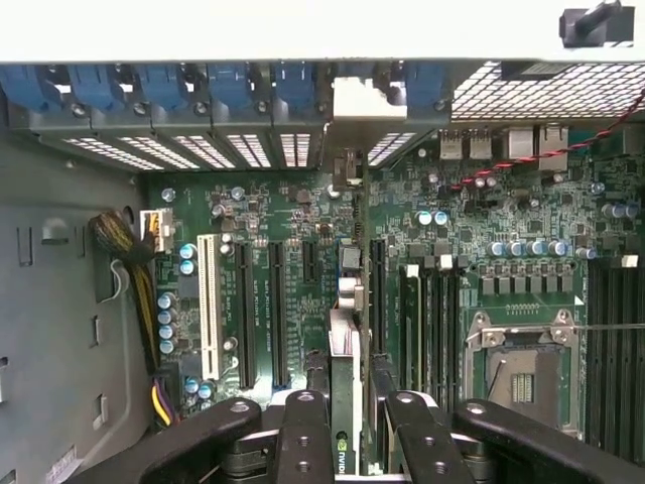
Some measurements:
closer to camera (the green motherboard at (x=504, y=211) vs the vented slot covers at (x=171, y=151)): vented slot covers
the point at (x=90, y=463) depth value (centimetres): 17.7
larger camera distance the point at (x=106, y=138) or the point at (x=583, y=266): point at (x=583, y=266)
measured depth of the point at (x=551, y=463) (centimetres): 8.1
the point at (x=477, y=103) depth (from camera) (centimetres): 17.9
